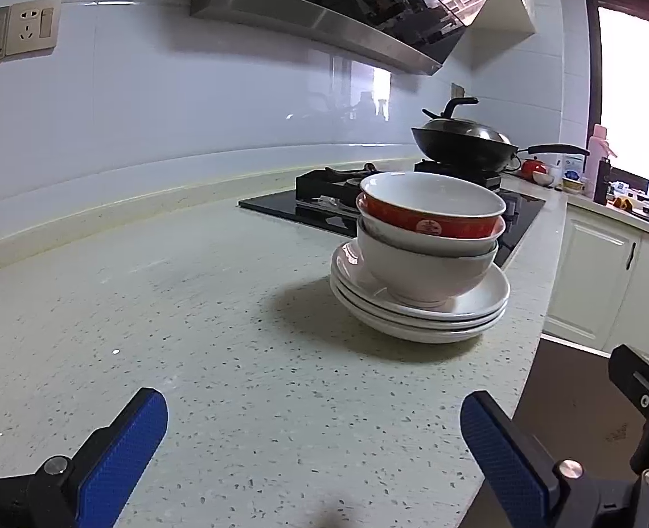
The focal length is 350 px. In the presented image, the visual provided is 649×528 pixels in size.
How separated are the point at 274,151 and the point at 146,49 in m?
0.358

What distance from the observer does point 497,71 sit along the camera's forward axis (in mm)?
1444

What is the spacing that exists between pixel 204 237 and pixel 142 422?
0.394 m

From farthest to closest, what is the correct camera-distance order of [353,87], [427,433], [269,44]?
[353,87] → [269,44] → [427,433]

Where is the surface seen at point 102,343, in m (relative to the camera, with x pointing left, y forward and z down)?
(0.174, 0.232, 0.059)

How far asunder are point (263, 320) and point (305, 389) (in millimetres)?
85

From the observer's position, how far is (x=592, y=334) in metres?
1.281

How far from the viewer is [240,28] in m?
0.568

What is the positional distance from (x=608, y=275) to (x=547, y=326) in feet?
1.297

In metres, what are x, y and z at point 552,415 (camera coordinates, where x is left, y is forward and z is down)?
(-0.286, 0.339, 0.180)

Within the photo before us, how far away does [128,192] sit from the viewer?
1.686 ft

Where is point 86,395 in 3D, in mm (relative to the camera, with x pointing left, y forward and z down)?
(155, 180, 83)

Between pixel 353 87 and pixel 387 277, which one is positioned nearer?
pixel 387 277

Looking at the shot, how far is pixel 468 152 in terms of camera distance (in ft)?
2.574

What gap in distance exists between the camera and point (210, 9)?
1.513 feet

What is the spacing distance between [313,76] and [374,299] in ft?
2.309

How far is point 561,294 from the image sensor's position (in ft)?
4.442

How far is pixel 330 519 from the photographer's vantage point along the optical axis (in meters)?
0.127

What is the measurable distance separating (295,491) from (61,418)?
15.1cm

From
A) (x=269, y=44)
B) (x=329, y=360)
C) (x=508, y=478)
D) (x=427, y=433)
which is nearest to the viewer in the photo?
(x=508, y=478)

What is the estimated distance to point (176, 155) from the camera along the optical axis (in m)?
0.565

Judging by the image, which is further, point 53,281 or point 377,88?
point 377,88

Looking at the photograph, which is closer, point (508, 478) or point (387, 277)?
point (508, 478)
